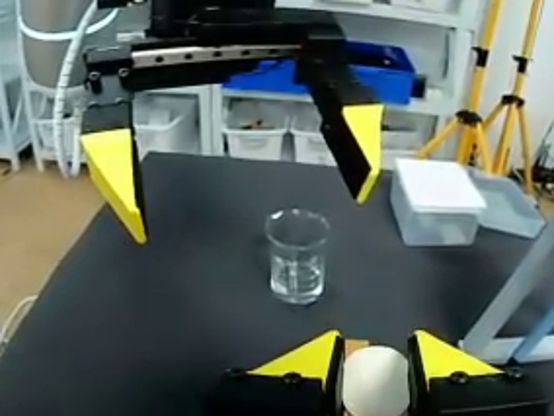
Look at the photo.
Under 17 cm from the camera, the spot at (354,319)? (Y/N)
N

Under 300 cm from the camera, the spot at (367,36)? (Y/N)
Y

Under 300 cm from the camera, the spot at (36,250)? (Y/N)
Y

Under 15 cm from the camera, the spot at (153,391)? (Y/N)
N

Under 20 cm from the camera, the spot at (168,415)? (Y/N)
N

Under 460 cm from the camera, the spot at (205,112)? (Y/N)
Y

